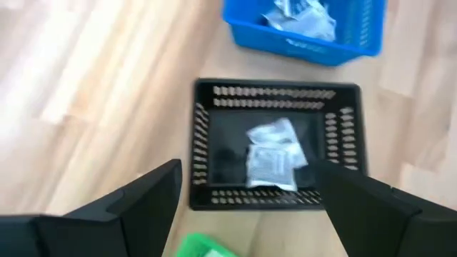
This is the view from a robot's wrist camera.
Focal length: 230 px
offset from gripper axis to the blue bin located at (x=358, y=14):
13.2 centimetres to the right, 9.0 centimetres up
distance from fingertips to the black bin located at (x=237, y=104):
14.1 centimetres
the blue bin located at (x=358, y=14) forward offset from fingertips along the tool axis:
19.0 centimetres
